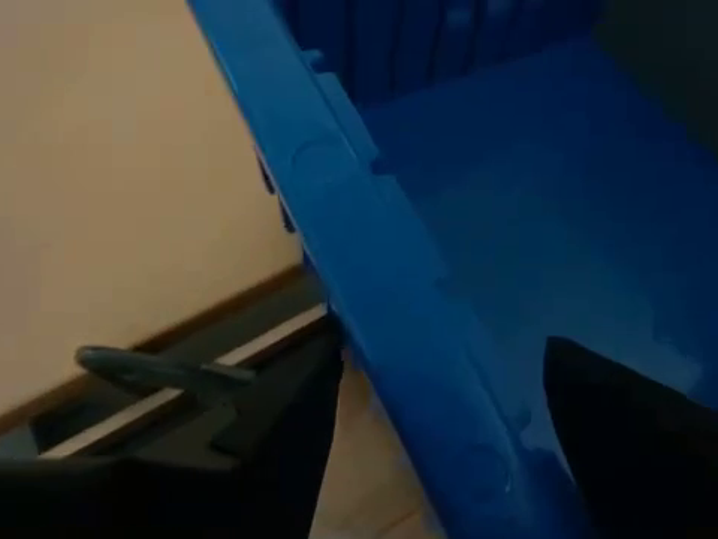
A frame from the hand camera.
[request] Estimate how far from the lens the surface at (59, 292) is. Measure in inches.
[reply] 12.6 in.
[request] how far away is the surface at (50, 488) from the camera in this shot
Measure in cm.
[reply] Close to 3.7 cm.
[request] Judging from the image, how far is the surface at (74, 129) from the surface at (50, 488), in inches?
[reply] My estimate is 15.8 in.
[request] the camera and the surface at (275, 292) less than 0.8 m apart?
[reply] Yes.
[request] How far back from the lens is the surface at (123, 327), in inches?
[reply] About 12.1 in from the camera.
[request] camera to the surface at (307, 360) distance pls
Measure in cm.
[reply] 9.1 cm from the camera.
